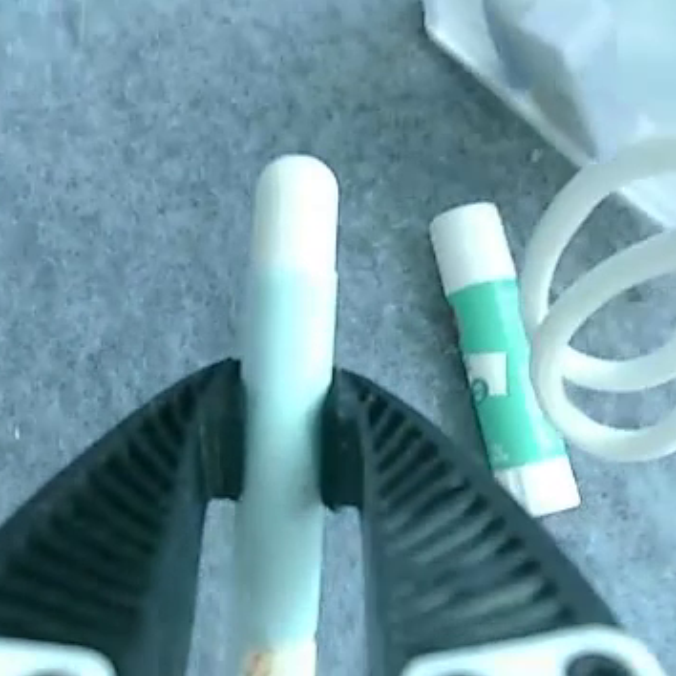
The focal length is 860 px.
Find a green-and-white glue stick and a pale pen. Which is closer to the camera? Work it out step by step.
Green-and-white glue stick: at (503, 359), depth: about 22.5 cm
Pale pen: at (285, 283), depth: about 11.3 cm
Depths: 11.3 < 22.5
Answer: pale pen
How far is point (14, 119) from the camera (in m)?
0.240
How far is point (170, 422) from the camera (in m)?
0.108
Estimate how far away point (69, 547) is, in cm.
8.8
